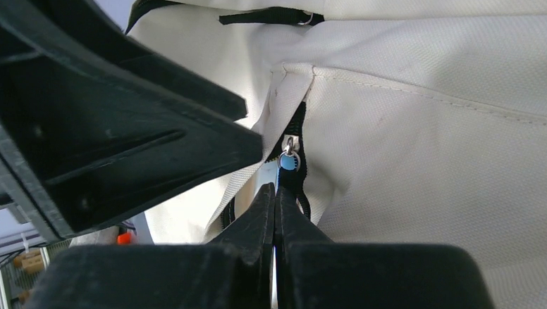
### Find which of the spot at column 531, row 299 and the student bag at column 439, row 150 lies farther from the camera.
the student bag at column 439, row 150

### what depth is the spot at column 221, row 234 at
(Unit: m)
0.087 meters

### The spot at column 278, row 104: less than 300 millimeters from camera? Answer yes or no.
yes

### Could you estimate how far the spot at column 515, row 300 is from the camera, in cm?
9.6 centimeters

